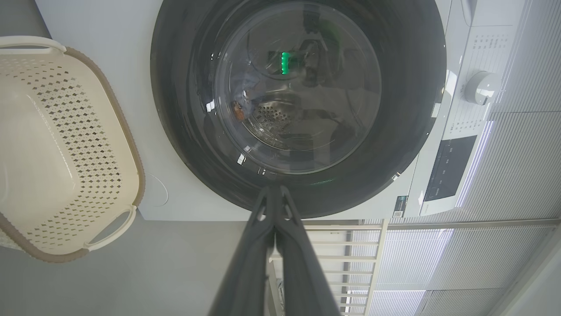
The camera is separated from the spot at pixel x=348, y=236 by 176 cm.
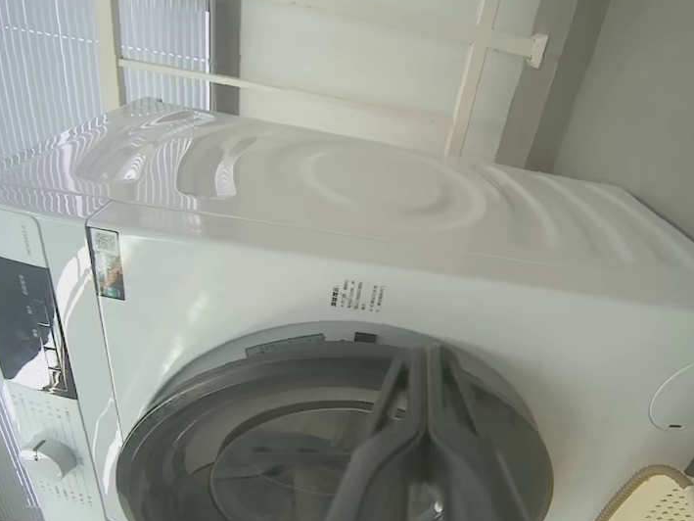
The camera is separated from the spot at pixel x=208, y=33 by 135 cm.
